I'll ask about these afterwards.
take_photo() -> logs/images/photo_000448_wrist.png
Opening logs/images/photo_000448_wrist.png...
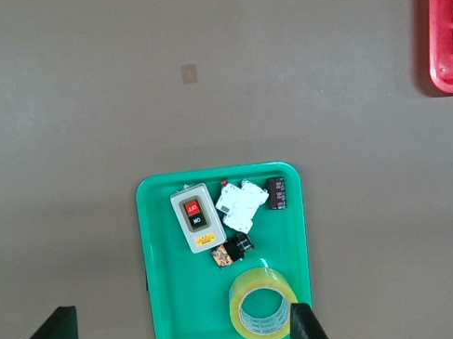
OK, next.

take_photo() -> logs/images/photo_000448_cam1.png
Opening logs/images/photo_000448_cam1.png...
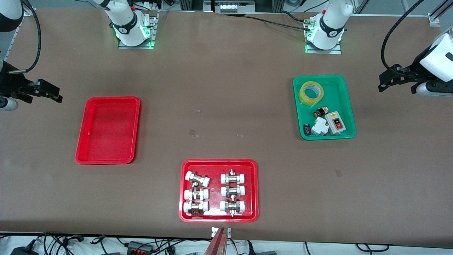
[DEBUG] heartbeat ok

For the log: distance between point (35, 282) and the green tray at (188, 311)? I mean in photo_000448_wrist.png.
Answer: approximately 27.2 centimetres
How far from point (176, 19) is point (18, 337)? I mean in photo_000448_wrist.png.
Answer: approximately 61.3 centimetres
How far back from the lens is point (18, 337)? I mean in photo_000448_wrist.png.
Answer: approximately 61.2 centimetres
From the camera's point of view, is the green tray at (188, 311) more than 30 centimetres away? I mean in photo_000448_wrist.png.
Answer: yes
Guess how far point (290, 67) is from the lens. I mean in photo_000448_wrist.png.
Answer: approximately 58.9 centimetres
